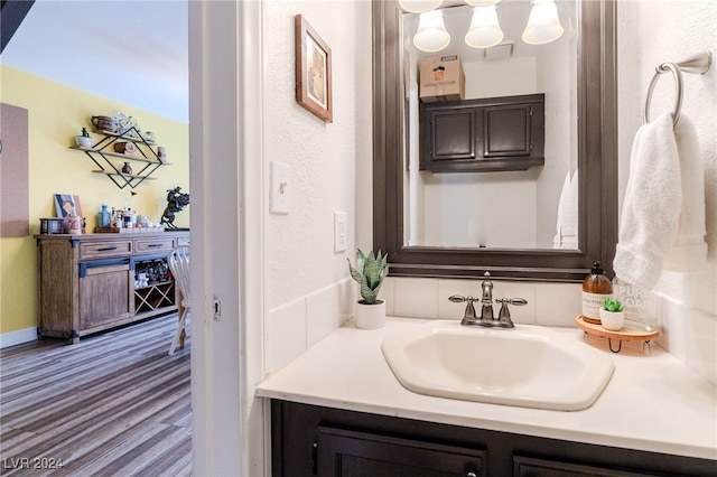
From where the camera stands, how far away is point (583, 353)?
2.72ft

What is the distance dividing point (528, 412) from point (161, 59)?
3.63 metres

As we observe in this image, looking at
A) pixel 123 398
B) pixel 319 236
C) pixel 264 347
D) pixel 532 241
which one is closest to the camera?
pixel 264 347

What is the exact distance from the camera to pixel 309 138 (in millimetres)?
921

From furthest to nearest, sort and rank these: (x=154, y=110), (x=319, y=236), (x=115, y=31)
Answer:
1. (x=154, y=110)
2. (x=115, y=31)
3. (x=319, y=236)

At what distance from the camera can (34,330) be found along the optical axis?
3.29 m

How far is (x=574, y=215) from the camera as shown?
3.65 ft

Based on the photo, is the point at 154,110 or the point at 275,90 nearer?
the point at 275,90

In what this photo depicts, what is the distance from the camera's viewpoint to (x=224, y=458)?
67cm

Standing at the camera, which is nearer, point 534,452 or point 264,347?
point 534,452

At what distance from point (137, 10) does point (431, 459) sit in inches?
118

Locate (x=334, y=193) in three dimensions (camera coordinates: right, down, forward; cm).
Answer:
(-7, -13, 108)

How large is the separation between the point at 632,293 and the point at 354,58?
3.59 ft

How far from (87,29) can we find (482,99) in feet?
9.28

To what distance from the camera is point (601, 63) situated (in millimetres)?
1075

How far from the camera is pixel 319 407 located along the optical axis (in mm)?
682

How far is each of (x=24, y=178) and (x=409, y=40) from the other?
362cm

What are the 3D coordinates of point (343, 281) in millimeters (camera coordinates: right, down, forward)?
(-47, 133, 1144)

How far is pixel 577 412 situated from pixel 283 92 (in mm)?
811

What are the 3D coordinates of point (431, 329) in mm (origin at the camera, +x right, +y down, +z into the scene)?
(204, 254, 1028)

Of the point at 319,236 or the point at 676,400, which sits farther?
the point at 319,236

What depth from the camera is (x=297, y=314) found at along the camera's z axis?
85 cm

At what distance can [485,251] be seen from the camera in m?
1.18
